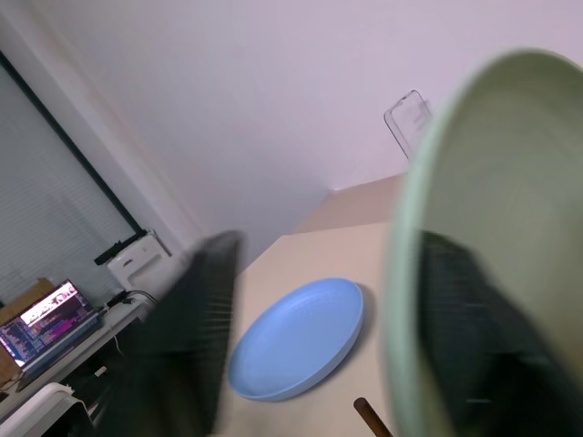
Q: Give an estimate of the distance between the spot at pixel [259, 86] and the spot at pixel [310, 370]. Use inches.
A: around 28.9 inches
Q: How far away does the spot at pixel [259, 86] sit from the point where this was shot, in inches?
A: around 36.2 inches
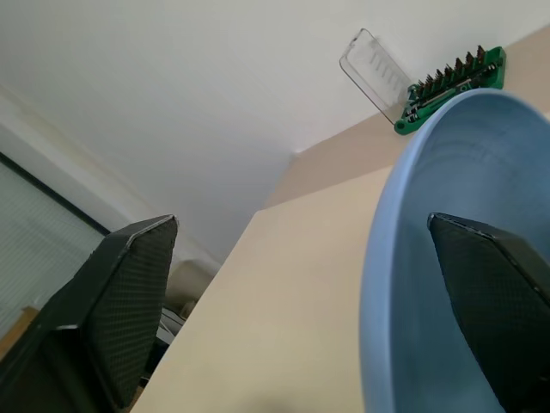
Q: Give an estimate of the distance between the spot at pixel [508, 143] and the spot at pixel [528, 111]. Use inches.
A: around 0.6 inches
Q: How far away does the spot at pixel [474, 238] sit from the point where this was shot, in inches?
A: around 3.1 inches
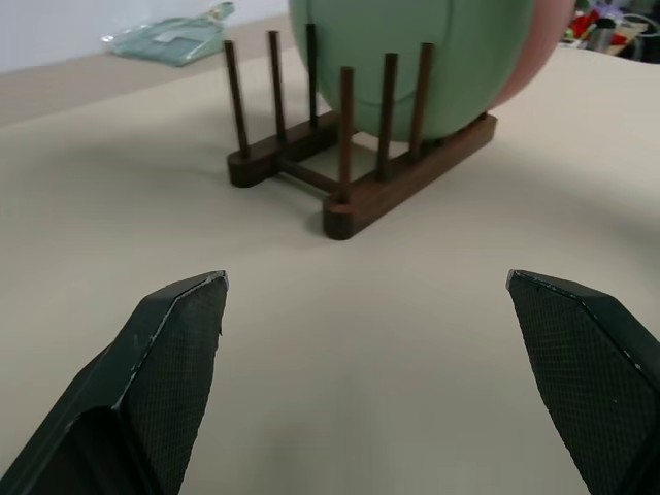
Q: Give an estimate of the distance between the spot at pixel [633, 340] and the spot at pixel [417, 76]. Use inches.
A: around 9.8 inches
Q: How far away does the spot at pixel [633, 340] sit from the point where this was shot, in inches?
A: around 2.6 inches
